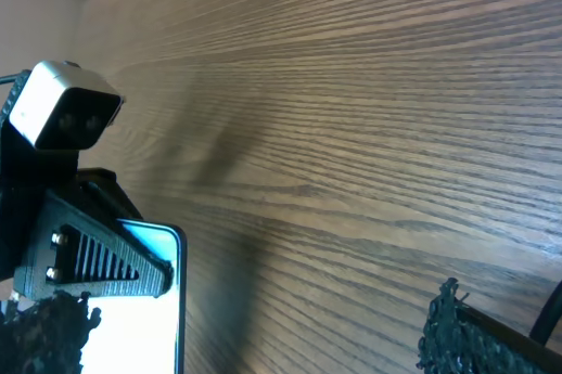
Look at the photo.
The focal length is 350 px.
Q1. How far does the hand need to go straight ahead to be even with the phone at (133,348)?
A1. 72 mm

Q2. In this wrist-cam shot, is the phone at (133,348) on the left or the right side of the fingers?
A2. left

